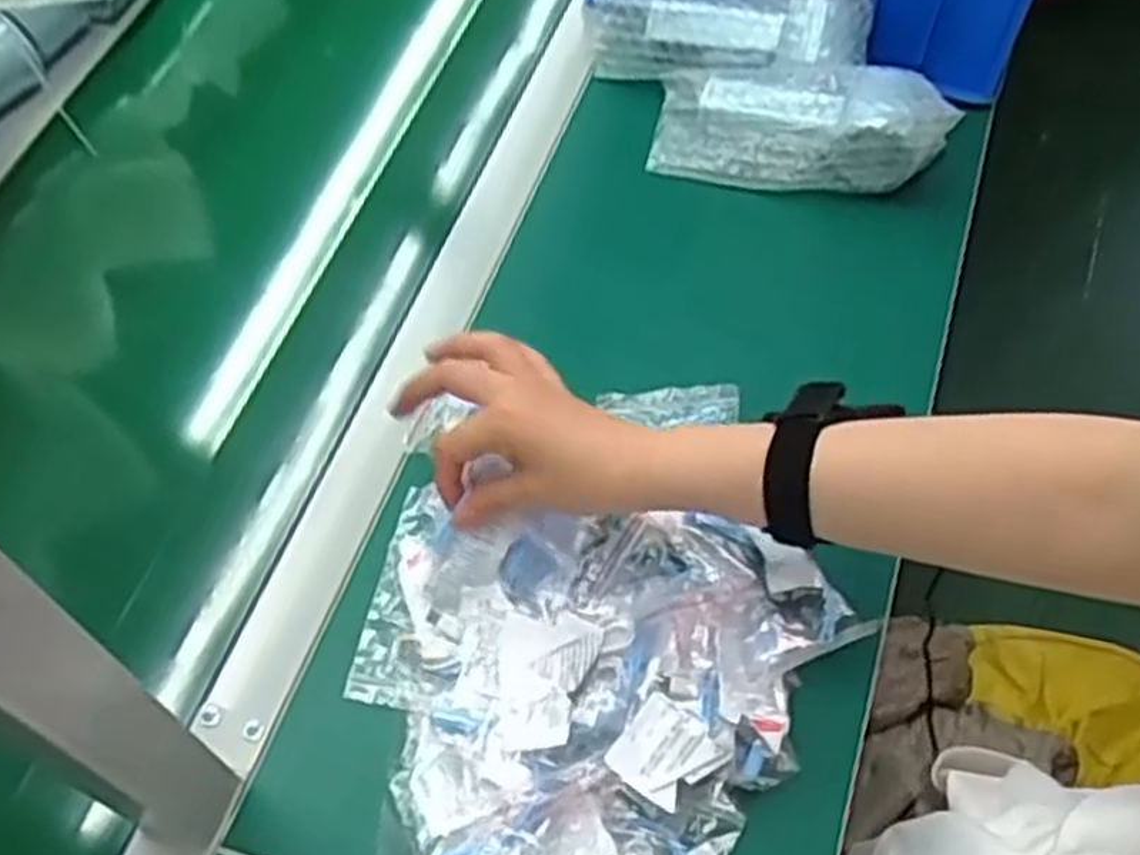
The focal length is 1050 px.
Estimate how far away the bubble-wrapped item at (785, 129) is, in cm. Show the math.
Edges: (654, 129), (953, 129)
Physical size ≈ 21.2 cm
Size in pixels = 953 - 654 = 299 px
Distance = focal length × physical size / size in pixels = 1050 × 21.2 / 299 = 74.4 cm
